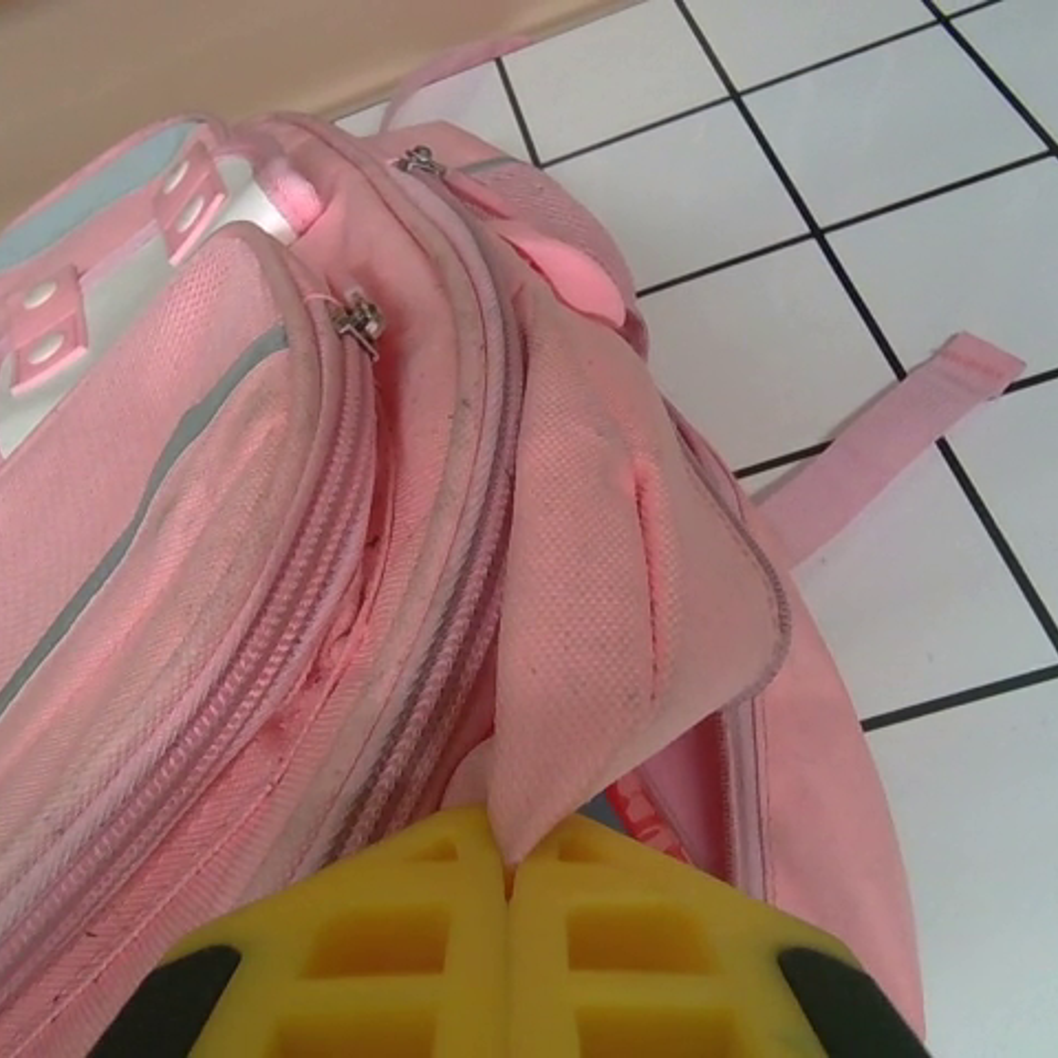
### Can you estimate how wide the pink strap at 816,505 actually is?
The pink strap at 816,505 is roughly 0.026 m across.

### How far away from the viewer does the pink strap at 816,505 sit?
The pink strap at 816,505 sits 0.308 m from the camera.

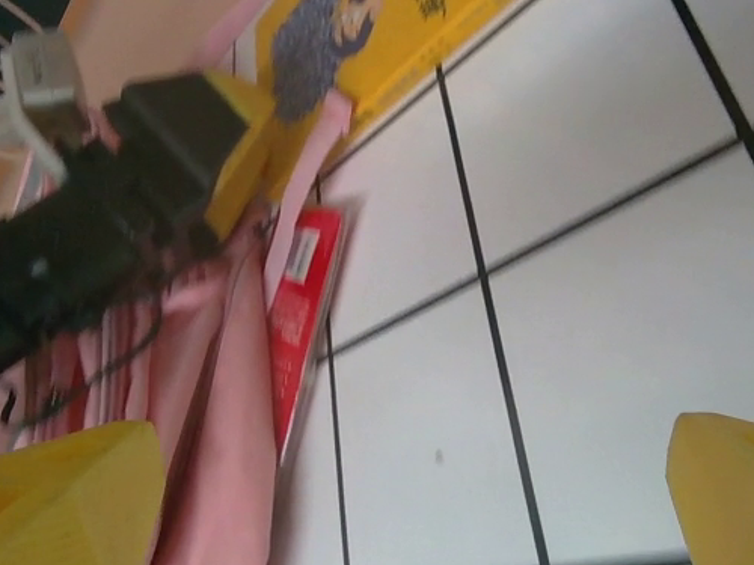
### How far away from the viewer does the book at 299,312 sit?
The book at 299,312 sits 0.299 m from the camera.

